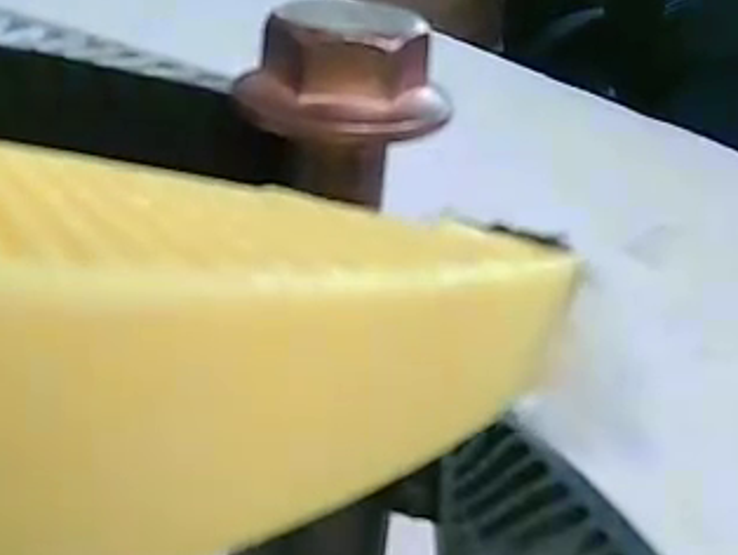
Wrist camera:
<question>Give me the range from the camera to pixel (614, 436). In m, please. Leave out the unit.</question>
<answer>0.293</answer>
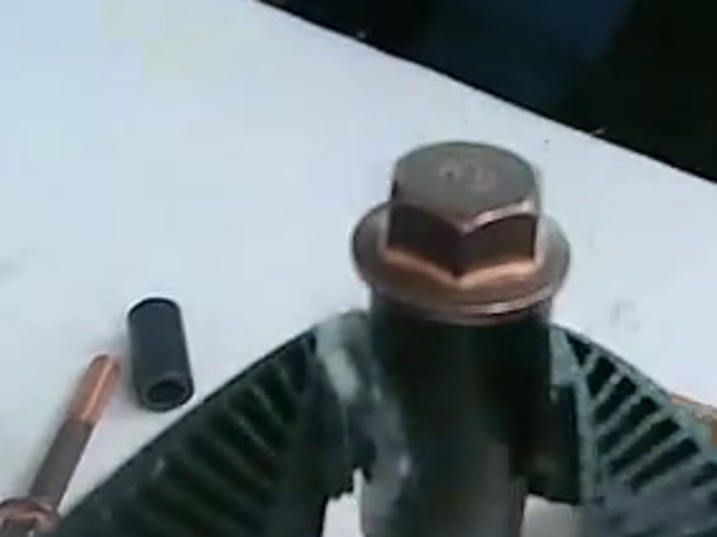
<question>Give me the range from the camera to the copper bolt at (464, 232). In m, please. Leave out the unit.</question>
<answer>0.107</answer>
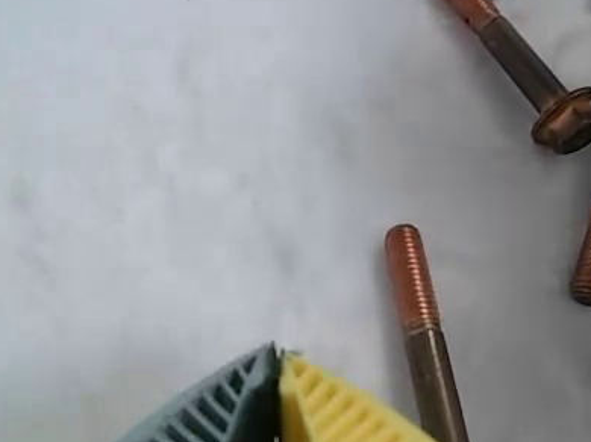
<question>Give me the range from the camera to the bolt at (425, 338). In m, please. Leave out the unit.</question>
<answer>0.173</answer>
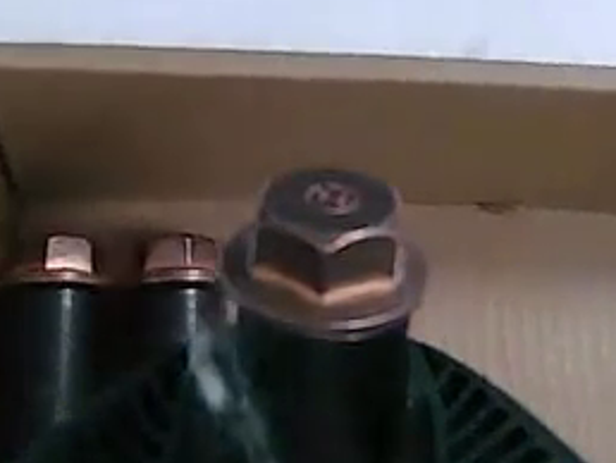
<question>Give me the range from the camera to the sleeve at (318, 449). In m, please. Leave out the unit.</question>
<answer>0.119</answer>
